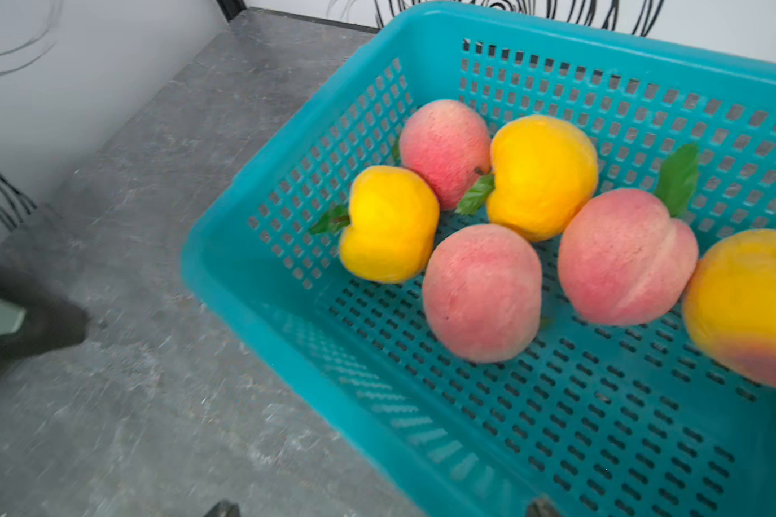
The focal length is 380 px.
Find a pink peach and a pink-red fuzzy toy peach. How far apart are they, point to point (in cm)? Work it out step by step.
Pink peach: at (444, 137), depth ≈ 26.3 cm
Pink-red fuzzy toy peach: at (485, 275), depth ≈ 21.3 cm
Difference across the image ≈ 9.0 cm
Depth difference = 26.3 − 21.3 = 5.0 cm
Straight-line distance = √(difference across the image² + depth difference²) = √(9.0² + 5.0²) = 10.3 cm
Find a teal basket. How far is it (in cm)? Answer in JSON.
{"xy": [737, 492], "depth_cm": 19.9}
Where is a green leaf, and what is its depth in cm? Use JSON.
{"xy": [677, 184], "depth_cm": 20.5}
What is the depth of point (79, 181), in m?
0.455
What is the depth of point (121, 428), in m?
0.292
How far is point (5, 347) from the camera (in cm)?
15.3
